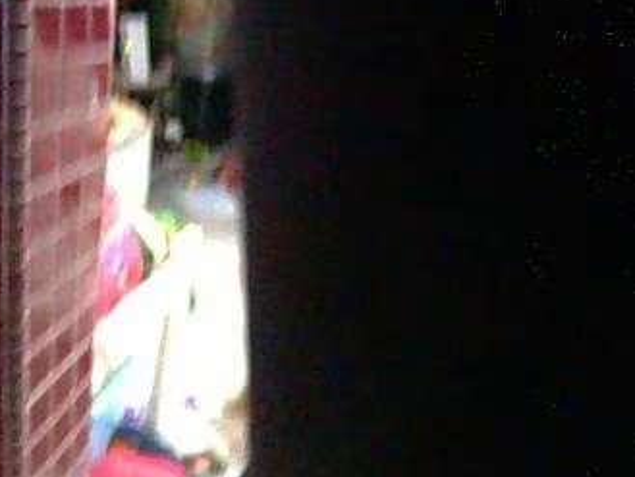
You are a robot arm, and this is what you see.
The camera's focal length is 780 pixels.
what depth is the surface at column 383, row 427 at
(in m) Around 0.059 m.
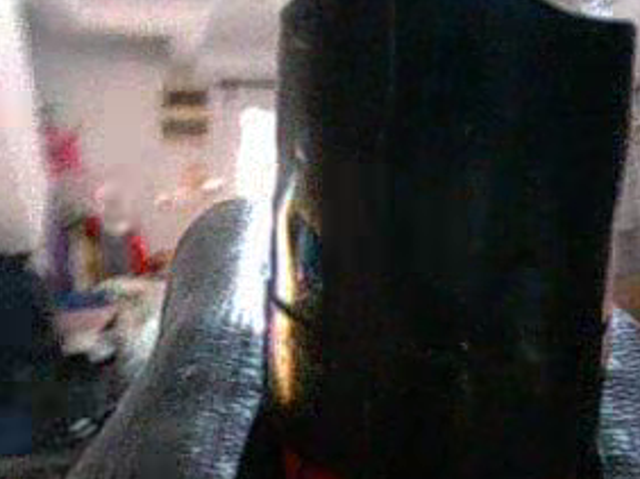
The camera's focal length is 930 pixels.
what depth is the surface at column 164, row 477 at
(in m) Around 0.057 m.
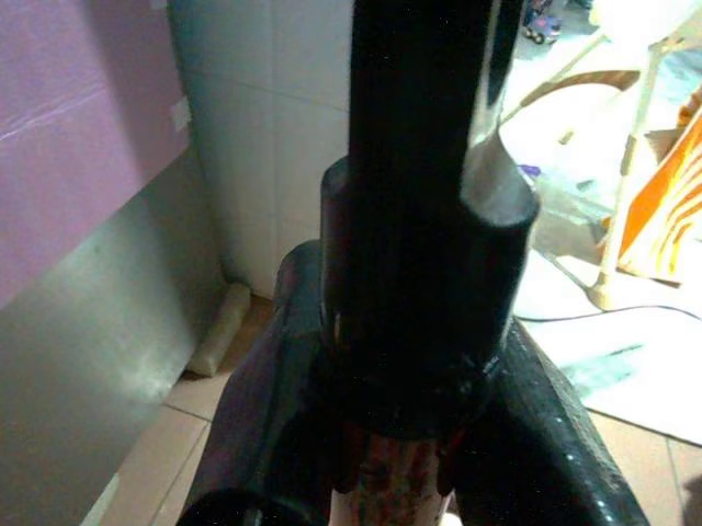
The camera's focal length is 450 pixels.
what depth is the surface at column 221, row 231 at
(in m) Around 0.845 m.
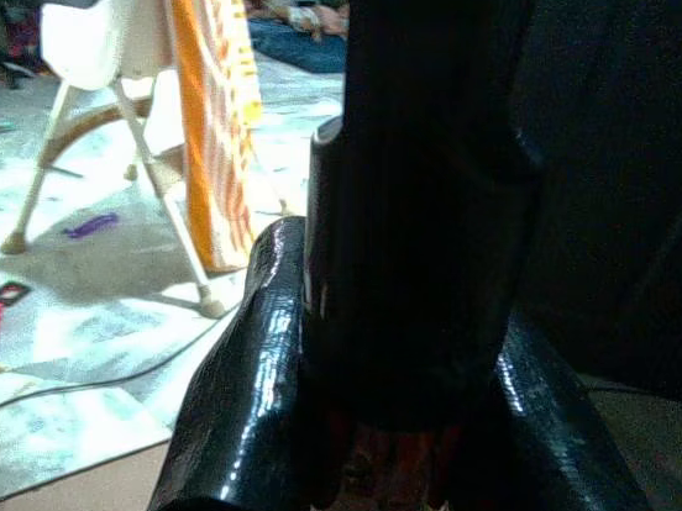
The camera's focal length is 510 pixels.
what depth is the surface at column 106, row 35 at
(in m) Around 0.987 m.
